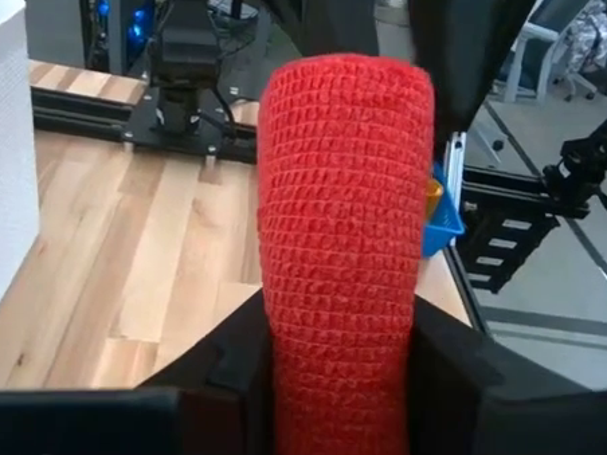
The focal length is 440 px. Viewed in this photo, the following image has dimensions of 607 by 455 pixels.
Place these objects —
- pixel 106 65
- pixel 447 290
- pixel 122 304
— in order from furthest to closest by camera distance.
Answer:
pixel 106 65 > pixel 447 290 > pixel 122 304

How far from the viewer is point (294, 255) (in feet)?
0.262

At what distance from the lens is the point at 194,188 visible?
553 millimetres

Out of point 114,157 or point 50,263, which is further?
point 114,157

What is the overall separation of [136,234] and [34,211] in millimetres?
101

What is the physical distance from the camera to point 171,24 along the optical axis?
48.0 centimetres

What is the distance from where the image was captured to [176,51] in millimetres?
491

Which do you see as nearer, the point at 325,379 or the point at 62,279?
the point at 325,379

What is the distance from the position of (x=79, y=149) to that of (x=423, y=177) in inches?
22.66

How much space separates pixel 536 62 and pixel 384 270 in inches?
112.33

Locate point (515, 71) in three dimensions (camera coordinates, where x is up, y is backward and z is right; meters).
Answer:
(0.882, -2.470, 1.196)

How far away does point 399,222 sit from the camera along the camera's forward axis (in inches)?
3.16

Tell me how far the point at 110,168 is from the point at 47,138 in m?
0.101

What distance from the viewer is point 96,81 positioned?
693 millimetres

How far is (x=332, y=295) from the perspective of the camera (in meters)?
0.077

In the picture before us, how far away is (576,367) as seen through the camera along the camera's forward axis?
62.58 inches

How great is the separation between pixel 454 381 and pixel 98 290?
407mm

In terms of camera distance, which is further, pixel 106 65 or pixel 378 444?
pixel 106 65

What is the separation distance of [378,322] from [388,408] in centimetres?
1.6

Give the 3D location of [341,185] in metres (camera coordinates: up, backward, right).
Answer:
(0.007, -0.078, 0.007)

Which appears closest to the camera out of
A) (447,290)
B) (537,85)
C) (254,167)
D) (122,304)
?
(122,304)

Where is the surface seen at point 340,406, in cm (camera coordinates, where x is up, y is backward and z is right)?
(-3.2, -7.8, 0.7)

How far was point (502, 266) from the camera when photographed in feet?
2.495
